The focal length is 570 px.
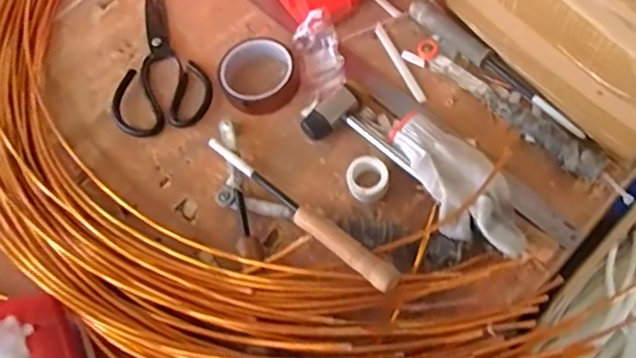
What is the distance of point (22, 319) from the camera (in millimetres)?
574

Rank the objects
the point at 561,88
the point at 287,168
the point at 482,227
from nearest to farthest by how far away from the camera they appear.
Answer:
1. the point at 482,227
2. the point at 561,88
3. the point at 287,168

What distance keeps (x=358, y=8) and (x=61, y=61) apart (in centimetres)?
39.4

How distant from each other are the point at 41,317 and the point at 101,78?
319mm

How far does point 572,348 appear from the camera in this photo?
538mm

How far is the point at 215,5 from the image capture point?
793 mm

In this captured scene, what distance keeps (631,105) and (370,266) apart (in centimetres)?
30.0

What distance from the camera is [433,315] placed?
564mm

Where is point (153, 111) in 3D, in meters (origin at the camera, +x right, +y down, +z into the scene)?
(-0.197, -0.083, 0.725)

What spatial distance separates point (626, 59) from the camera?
0.477 m

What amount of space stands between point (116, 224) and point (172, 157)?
0.315 feet

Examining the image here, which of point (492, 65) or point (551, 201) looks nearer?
point (551, 201)

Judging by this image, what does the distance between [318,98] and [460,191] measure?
20.9cm

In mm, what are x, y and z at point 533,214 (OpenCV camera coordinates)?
(237, 40, 597)

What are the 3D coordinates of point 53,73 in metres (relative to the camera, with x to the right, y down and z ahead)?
(-0.336, -0.138, 0.780)

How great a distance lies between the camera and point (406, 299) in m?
0.571

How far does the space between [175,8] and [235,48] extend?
0.491 feet

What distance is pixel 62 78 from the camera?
0.775m

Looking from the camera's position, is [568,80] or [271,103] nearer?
[568,80]

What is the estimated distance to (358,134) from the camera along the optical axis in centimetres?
66.4

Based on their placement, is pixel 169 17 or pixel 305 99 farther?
pixel 169 17

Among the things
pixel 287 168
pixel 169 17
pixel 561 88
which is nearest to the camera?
pixel 561 88

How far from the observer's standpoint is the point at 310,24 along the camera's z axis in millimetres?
714
